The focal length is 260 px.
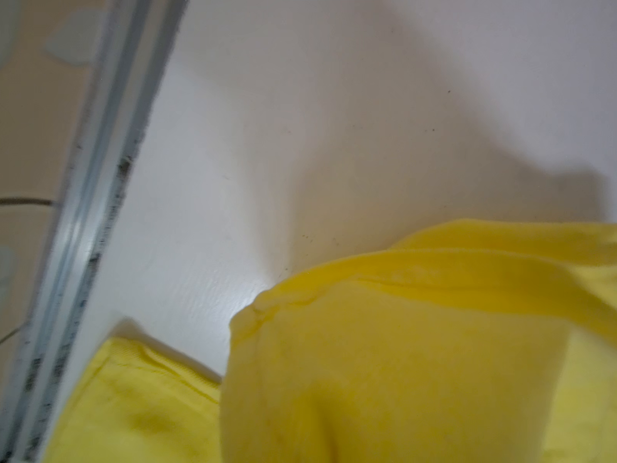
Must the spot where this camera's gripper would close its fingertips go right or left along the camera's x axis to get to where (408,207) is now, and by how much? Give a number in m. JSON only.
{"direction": "right", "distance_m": 0.062}

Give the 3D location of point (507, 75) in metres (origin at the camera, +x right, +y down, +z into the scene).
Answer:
(0.114, -0.083, 0.143)

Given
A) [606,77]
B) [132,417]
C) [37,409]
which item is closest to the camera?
[606,77]

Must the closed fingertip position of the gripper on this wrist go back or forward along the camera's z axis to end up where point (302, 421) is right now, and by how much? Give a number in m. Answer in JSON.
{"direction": "back", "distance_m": 0.028}

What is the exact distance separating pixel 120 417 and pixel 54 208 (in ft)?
0.55

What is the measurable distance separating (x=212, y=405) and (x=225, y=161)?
170 mm

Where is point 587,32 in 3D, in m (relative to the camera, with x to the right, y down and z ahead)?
(0.154, -0.102, 0.137)

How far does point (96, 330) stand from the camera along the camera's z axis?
19.6cm

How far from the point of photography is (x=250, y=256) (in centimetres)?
17.7

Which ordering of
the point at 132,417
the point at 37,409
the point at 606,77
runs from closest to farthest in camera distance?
the point at 606,77 → the point at 132,417 → the point at 37,409

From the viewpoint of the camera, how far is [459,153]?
15.4 centimetres

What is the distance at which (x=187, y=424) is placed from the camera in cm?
20.6

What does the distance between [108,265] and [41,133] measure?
9.8 centimetres

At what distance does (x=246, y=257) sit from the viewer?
0.581 feet

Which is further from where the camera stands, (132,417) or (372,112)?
(132,417)

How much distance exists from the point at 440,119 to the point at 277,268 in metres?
0.13

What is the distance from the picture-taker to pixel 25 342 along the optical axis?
0.26 meters

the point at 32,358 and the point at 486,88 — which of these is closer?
the point at 486,88

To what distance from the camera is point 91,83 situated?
7.80 inches

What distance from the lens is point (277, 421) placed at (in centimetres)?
9.9

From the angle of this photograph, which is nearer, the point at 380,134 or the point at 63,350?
the point at 380,134

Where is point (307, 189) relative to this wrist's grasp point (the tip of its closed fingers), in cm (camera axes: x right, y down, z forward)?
(-0.2, -7.6, 7.0)

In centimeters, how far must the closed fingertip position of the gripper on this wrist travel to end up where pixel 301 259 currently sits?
8.8

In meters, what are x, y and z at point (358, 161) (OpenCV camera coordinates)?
(0.031, -0.040, 0.159)

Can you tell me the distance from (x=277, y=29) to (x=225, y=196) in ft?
0.31

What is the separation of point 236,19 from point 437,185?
0.15 meters

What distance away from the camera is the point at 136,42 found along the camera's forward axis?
183 millimetres
